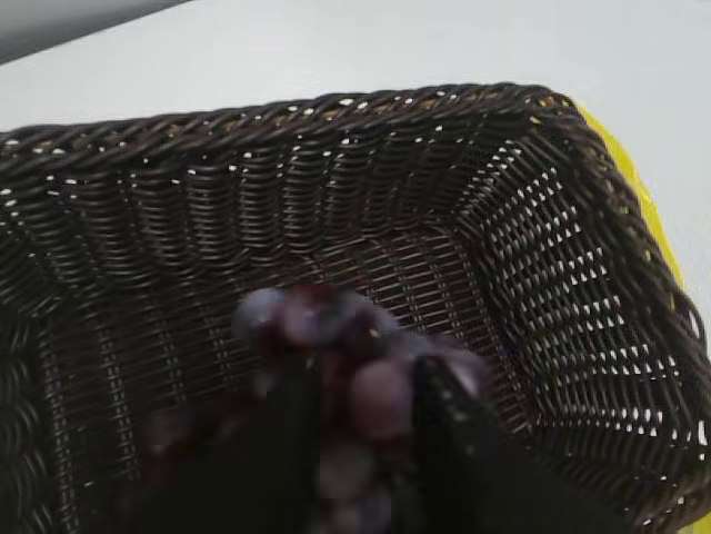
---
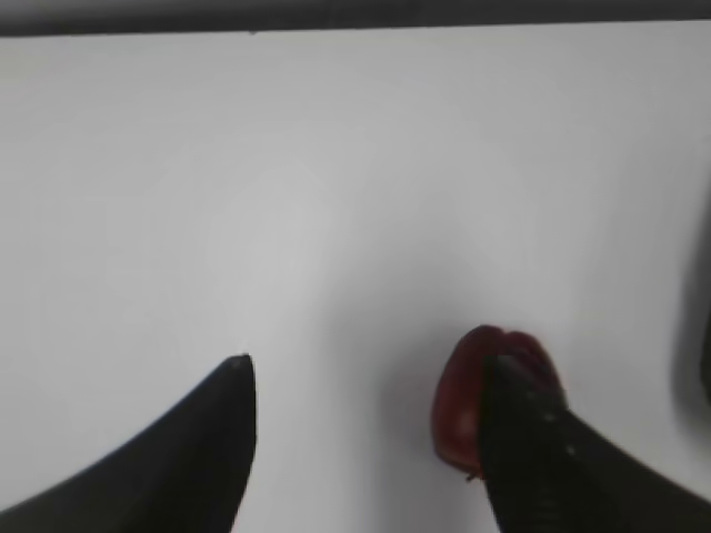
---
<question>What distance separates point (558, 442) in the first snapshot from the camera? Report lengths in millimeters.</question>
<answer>approximately 305 millimeters</answer>
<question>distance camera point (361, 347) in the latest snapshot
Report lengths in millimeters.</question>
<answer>approximately 336 millimeters</answer>
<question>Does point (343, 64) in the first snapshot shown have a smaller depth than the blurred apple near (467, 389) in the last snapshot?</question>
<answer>no</answer>
